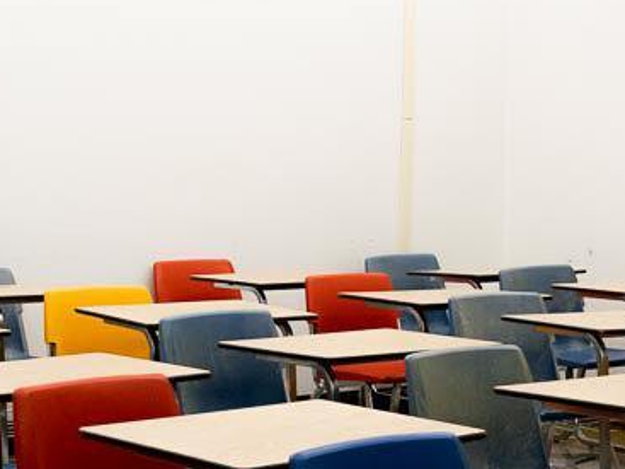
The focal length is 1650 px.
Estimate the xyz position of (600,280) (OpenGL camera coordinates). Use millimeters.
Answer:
(1589, -255, -9128)

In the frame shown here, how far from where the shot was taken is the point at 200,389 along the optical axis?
18.3ft

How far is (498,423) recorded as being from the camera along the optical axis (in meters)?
4.85

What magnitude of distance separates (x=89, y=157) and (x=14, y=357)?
137 centimetres

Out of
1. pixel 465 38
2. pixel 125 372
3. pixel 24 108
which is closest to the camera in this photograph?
pixel 125 372

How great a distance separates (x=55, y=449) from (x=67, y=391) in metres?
0.15

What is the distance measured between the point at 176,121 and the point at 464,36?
2122 mm

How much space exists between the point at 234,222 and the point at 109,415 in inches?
215

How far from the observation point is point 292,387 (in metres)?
6.23

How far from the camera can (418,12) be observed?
1024 centimetres

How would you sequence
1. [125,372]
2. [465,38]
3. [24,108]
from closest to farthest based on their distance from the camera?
1. [125,372]
2. [24,108]
3. [465,38]

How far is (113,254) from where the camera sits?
29.9 ft

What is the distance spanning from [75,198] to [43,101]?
55 centimetres

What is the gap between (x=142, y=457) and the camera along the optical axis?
13.5 ft

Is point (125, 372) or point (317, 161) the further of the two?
point (317, 161)

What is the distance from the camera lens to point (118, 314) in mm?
6409

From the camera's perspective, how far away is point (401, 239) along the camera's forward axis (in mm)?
10242

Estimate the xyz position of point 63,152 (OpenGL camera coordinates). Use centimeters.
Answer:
(-134, 44, -894)

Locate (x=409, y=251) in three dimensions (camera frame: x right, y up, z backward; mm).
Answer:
(604, -108, -10293)

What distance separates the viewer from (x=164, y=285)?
901cm

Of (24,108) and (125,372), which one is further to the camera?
(24,108)

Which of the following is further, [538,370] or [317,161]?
[317,161]

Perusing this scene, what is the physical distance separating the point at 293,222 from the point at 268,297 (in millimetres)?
470
